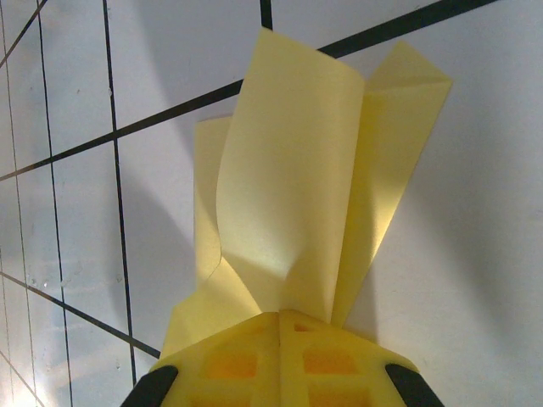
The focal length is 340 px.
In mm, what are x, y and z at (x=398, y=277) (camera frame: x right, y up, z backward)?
(28, -15, -73)

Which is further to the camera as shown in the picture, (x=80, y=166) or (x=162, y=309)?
(x=80, y=166)

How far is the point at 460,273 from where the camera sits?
6.5cm

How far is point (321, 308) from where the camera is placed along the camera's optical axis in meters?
0.085

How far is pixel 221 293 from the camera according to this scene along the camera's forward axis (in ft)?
0.360

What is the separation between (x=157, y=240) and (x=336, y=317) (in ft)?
0.281

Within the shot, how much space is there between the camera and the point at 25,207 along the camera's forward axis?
0.279m

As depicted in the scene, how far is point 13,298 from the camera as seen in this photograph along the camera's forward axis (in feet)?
1.089

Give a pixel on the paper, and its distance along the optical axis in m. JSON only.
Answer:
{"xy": [297, 195], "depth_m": 0.085}

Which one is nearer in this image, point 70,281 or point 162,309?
point 162,309

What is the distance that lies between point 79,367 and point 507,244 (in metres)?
0.250

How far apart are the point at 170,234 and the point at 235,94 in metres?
0.061

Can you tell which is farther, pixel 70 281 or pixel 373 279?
pixel 70 281

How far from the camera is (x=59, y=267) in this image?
22.8 cm

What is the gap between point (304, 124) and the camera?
8.0 centimetres

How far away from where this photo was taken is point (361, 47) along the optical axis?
0.246 ft

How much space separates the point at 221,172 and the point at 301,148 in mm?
31

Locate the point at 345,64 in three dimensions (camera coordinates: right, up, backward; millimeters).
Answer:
(17, 33, -78)
